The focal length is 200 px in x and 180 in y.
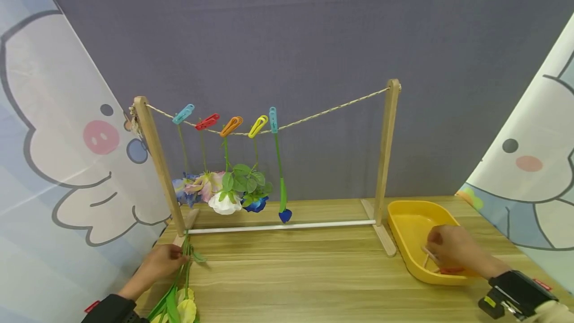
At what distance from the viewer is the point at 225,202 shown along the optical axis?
18.79 inches

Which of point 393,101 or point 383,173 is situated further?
point 383,173

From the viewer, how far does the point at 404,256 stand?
1.696 ft

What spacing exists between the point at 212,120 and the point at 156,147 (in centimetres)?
15.3

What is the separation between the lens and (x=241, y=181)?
0.495m

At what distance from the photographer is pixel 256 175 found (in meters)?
0.471

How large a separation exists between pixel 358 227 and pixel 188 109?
563 mm

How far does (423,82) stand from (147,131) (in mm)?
625

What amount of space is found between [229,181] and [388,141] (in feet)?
1.180

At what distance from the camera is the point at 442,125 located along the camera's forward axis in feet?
1.782

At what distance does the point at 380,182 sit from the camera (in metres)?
0.503

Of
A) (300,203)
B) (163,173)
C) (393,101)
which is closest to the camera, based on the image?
(393,101)

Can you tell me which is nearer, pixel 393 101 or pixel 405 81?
pixel 393 101

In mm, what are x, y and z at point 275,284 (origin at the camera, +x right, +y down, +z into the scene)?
(-33, 325, 484)

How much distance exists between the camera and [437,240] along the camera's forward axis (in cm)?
48.9

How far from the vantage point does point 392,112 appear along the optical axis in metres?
0.389

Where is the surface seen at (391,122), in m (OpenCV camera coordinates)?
(0.205, -0.086, 0.401)

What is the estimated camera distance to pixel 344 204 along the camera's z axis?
70.0 cm

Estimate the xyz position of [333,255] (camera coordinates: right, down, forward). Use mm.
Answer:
(119, 278, 540)

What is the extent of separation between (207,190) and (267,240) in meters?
0.240

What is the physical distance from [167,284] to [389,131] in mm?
644

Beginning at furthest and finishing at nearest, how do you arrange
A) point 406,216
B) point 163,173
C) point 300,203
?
point 300,203, point 406,216, point 163,173

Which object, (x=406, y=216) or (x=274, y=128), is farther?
(x=406, y=216)
